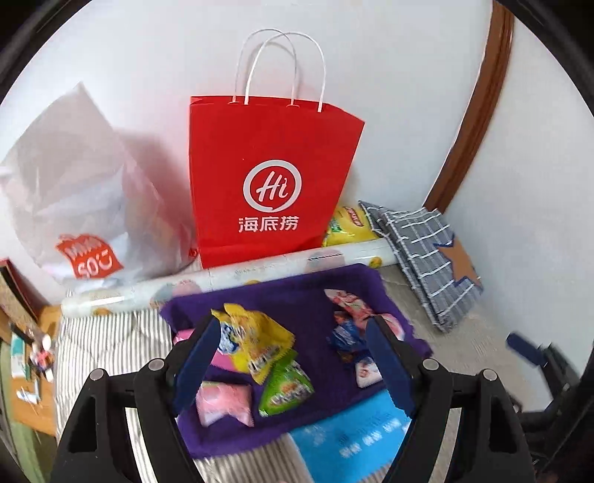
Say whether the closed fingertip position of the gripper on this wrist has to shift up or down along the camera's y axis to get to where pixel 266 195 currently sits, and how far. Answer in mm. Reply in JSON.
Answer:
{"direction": "up", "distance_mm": 124}

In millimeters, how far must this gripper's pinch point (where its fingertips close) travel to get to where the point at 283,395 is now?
153

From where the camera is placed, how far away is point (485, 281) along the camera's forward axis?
50.0 centimetres

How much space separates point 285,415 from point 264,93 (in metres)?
0.45

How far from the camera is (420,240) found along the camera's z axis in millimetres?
483

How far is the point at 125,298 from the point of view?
0.26m

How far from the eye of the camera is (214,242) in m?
0.34

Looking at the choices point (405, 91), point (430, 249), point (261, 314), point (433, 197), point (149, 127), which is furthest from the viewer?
point (433, 197)

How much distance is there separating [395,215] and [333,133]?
12.75 inches

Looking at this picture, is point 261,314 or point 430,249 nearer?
point 261,314

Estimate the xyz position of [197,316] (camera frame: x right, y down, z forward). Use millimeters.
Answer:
(-138, 83, 301)

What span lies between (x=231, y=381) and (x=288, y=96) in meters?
0.42

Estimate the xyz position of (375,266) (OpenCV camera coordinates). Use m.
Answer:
(0.162, 0.016, 0.433)

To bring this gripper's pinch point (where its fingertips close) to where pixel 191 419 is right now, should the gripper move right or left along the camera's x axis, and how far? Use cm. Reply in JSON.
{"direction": "left", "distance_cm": 10.8}

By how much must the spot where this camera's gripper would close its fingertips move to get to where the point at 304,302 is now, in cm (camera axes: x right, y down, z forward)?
(1.8, 3.5, 22.7)

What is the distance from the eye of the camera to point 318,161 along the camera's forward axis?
0.971 ft

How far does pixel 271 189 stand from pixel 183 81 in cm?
21.5

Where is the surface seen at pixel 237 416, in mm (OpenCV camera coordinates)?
(-64, 180, 210)

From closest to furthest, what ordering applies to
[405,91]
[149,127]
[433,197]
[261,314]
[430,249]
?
[261,314] → [149,127] → [405,91] → [430,249] → [433,197]

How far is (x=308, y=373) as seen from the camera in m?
0.28

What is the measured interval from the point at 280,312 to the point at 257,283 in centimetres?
5.6

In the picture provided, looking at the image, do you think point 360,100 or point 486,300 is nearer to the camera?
point 360,100

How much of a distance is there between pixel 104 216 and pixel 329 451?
0.35 m

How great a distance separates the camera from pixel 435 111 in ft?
1.28

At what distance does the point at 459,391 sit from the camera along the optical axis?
56 millimetres

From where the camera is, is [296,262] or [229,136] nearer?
[229,136]

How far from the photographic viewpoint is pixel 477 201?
49.3 cm
